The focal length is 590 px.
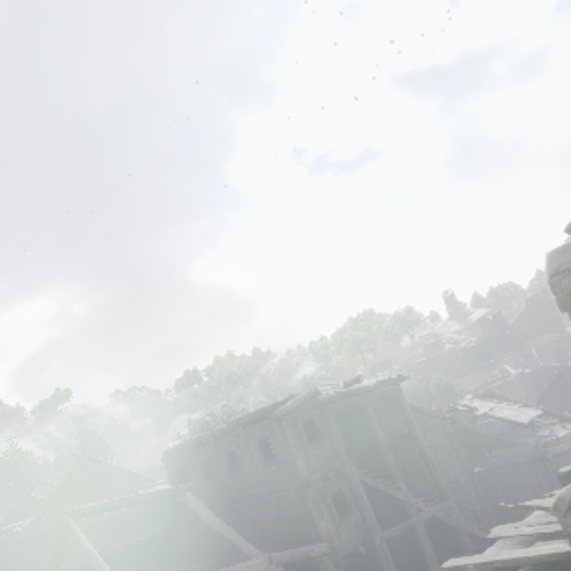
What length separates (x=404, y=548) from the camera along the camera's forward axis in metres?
24.9

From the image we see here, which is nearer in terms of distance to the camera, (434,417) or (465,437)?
(434,417)

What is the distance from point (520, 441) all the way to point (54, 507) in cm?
2563

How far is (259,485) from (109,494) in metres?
16.1

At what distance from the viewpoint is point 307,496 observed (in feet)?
67.1

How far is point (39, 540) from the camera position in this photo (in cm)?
2930

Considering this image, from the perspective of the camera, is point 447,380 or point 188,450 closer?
point 188,450

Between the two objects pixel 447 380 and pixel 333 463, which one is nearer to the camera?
pixel 333 463

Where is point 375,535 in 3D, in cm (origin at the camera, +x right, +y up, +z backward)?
(319, -930, -2125)

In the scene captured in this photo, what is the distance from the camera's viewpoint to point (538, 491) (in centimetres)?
3047

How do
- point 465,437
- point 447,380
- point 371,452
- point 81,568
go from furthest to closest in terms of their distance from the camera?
point 447,380, point 465,437, point 371,452, point 81,568

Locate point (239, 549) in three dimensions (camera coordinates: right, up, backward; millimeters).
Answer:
(-1552, -8884, -18479)

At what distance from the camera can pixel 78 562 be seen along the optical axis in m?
30.2

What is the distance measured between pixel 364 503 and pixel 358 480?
887mm

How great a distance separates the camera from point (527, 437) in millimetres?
31752

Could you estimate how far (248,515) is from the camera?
74.6 feet

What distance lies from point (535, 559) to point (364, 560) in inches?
581

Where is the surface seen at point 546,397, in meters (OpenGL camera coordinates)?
(18.02, -8.52, -44.84)

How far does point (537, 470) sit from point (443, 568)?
21.9 m

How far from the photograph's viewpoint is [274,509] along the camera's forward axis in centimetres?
2169

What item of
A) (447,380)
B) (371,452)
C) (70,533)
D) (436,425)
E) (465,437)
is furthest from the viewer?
(447,380)

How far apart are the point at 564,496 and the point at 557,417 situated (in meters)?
27.7

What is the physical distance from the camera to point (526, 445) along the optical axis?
102ft
